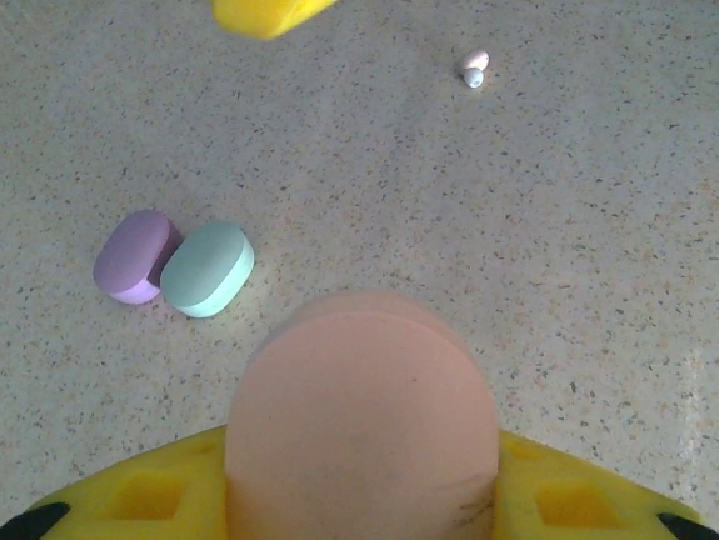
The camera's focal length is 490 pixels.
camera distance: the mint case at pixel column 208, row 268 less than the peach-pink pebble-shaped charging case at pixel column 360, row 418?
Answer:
no
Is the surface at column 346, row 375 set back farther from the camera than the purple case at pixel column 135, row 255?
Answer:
no
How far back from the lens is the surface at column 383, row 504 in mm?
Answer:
Somewhere near 65 mm.
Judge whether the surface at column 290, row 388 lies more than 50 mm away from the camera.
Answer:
yes
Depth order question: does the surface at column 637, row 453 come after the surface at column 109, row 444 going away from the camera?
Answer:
no
